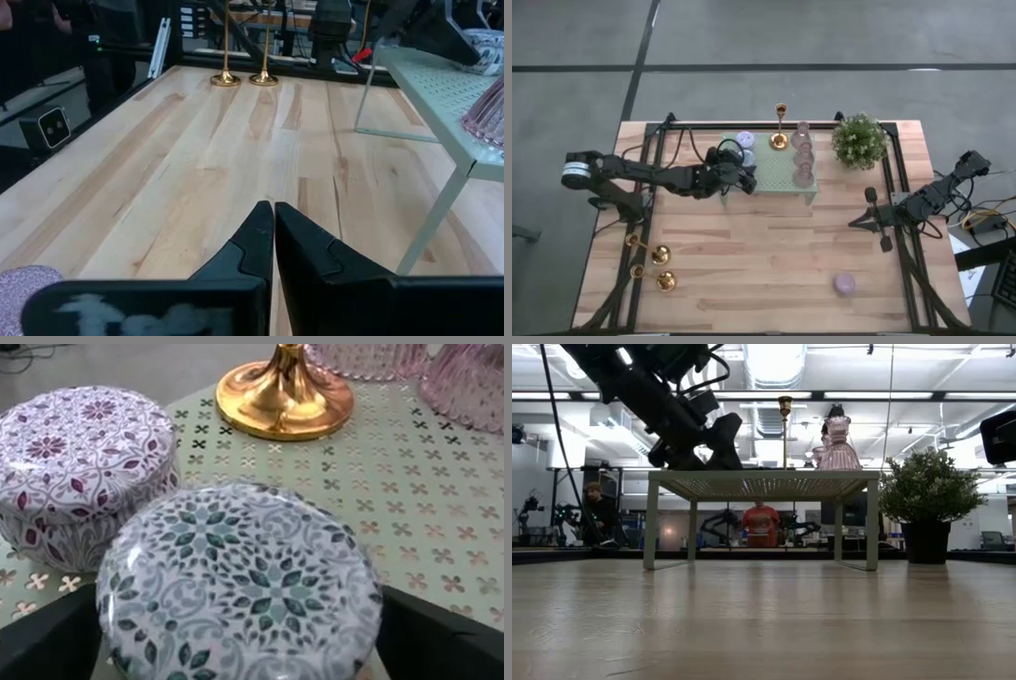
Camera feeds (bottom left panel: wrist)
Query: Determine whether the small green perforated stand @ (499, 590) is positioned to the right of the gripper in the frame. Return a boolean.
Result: True
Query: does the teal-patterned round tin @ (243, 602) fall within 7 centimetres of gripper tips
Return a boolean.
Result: True
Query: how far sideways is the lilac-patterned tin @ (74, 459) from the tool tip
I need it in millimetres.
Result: From here, 46 millimetres to the left.
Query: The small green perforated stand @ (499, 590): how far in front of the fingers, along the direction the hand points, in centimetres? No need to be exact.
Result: Looks like 3 centimetres.
